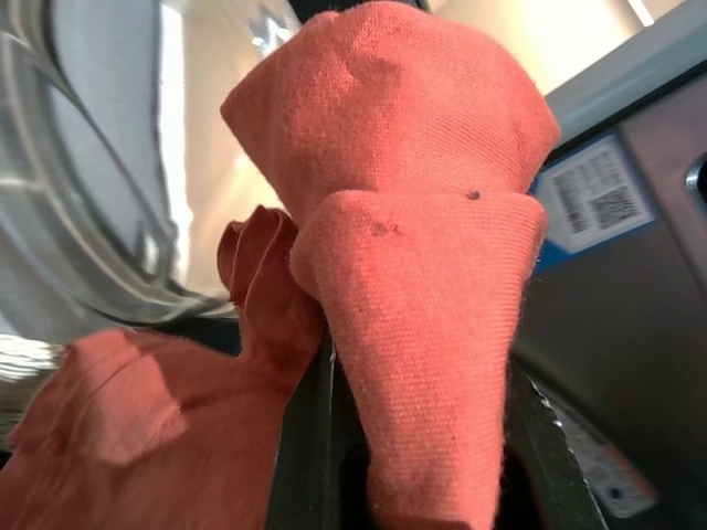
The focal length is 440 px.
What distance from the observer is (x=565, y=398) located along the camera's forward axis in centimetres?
23.7

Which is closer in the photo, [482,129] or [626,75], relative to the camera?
[482,129]

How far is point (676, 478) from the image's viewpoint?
0.195 metres

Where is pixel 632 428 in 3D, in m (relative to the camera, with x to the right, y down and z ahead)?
(0.139, 0.079, 0.211)

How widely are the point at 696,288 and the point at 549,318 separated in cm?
7.1

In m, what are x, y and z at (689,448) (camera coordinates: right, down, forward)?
(0.153, 0.081, 0.193)

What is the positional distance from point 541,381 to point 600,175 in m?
0.122

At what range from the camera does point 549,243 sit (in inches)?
10.14

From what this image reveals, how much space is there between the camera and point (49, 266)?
0.947 feet

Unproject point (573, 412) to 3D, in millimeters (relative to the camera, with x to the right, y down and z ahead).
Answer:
(120, 77, 232)

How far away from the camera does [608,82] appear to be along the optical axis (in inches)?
9.10

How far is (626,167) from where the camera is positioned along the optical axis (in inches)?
9.16

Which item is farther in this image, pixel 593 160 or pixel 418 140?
pixel 593 160

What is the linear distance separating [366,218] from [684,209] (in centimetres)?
21.9

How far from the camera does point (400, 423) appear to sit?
0.203 feet

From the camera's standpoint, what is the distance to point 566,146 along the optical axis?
0.851 feet

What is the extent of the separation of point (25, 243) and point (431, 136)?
12.18 inches

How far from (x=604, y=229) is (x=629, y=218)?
13mm

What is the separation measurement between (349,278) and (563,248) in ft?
0.737

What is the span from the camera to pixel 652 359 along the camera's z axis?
0.688ft
